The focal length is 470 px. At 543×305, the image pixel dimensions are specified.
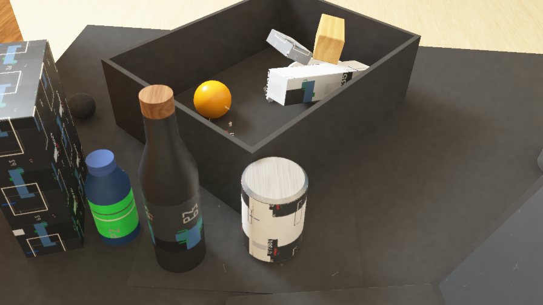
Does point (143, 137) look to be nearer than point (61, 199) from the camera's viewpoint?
No

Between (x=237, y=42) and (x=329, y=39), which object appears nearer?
(x=329, y=39)

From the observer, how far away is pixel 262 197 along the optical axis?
19.31 inches

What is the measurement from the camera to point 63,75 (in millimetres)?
857

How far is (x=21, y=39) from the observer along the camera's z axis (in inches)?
41.61

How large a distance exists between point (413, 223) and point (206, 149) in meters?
0.287

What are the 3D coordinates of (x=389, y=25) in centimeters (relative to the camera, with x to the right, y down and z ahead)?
(19.8, -21.4, 78.3)

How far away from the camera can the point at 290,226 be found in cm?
52.0

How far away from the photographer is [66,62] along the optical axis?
2.927 feet

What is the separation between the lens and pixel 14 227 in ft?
1.702

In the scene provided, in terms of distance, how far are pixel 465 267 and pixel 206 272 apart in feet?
0.937

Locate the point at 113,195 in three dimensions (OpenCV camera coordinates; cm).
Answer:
(-17.7, 4.8, 52.0)

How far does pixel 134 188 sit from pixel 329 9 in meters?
0.472

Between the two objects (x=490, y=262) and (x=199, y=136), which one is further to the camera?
(x=199, y=136)

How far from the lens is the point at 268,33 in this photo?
931 mm

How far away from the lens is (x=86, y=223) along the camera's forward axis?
59.8 centimetres

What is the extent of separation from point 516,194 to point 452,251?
0.520ft
